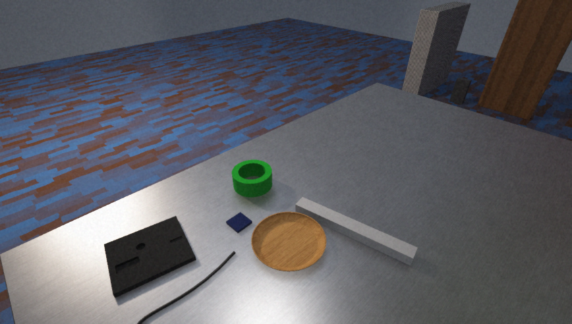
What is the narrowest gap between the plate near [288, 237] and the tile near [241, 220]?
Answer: 1.0in
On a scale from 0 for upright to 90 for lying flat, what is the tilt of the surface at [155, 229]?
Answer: 90°
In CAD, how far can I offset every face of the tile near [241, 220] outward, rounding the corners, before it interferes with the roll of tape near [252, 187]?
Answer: 2.6in
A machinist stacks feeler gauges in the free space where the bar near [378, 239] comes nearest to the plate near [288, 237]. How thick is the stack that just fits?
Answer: 0.4in
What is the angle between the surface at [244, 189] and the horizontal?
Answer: 90°
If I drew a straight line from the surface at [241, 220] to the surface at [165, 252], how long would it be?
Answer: 7.2in
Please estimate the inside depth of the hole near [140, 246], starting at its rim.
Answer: 0.4in
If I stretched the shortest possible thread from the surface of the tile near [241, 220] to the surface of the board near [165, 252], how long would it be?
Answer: 3.8in
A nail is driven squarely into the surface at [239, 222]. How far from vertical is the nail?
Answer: 0°
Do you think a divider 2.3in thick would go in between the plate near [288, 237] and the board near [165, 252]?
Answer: yes
